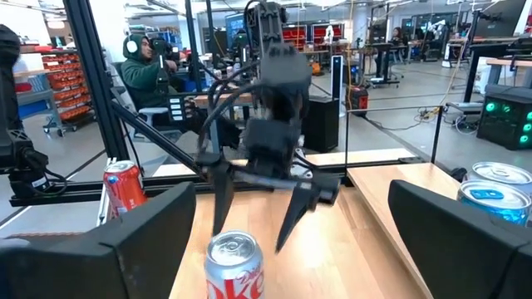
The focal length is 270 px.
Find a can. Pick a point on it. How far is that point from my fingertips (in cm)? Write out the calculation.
Where the fingertips would meet: pixel (291, 194), depth ≈ 10.9 cm
Can: pixel (233, 264), depth ≈ 26.6 cm
Forward = object depth - fingertip depth = 26.6 - 10.9 = 15.7 cm
Right of the fingertips ≈ -4.2 cm
Down from the fingertips ≈ 9.6 cm
Straight-line distance = sqrt(forward^2 + right^2 + down^2) = sqrt(15.7^2 + (-4.2)^2 + 9.6^2) = 18.9 cm
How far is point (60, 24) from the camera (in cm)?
408.1
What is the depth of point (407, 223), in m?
0.095
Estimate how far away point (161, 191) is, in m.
0.652
